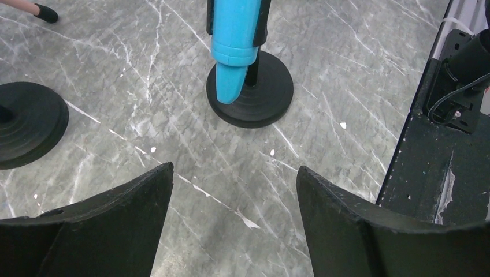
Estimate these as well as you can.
(1) How far does the TCP still need to travel forward to reach the level of the black base rail @ (439, 144) (mm)? Just the number.
Solution: 125
(2) The black base rail @ (439, 144): left or right of the hand?
Solution: right
